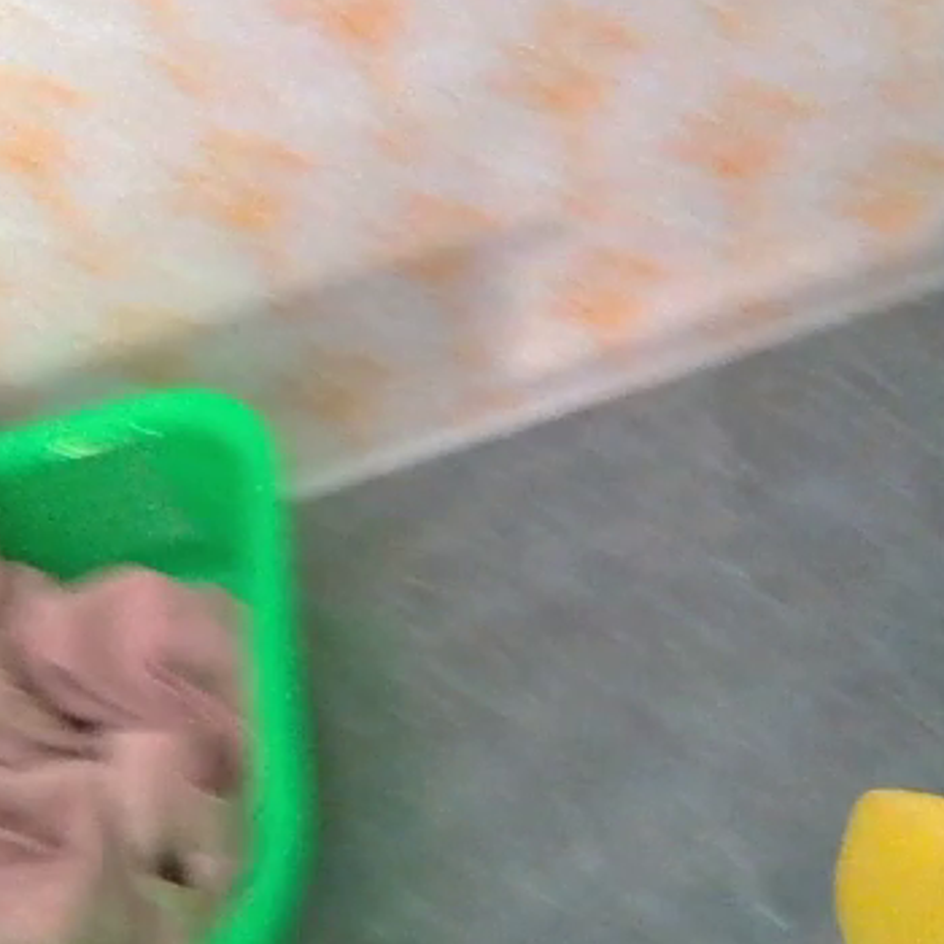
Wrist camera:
Gripper stays still; the pink cloth @ column 9, row 743 moves. Left or right in the image to align?
right

In the frame, is the pink cloth @ column 9, row 743 to the right or to the left of the green basket @ column 165, row 481?
left

is the pink cloth @ column 9, row 743 down or up from the green basket @ column 165, row 481 in the frame
down

Does a 70 centimetres forward stroke of the gripper carry the fingertips past the green basket @ column 165, row 481?
yes

